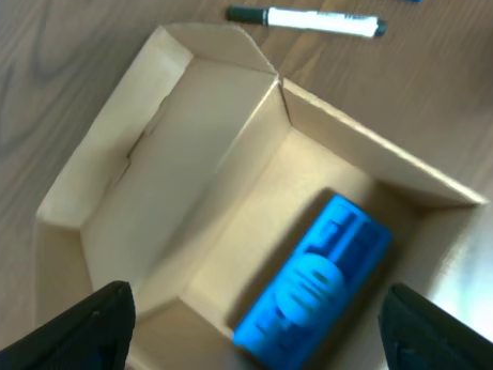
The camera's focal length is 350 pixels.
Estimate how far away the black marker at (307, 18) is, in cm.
31.0
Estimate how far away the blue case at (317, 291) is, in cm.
25.8
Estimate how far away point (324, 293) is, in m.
0.257
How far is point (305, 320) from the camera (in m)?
0.257
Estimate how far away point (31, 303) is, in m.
0.328
